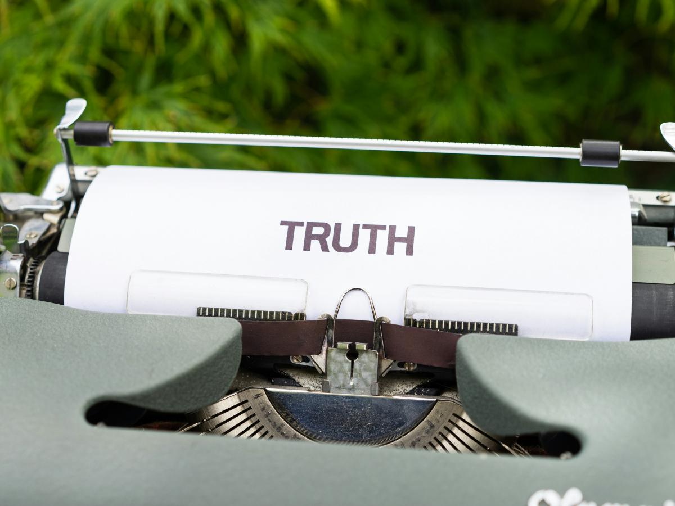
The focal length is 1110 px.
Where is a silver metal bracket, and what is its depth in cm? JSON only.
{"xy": [353, 360], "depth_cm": 40.7}
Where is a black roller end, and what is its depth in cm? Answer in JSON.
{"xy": [53, 278], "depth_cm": 42.7}
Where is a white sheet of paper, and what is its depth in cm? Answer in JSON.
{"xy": [429, 206], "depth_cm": 42.6}
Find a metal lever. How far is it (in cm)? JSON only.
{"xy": [63, 138], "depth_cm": 46.3}
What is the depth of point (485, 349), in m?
0.374
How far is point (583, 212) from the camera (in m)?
0.419
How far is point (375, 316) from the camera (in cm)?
40.5
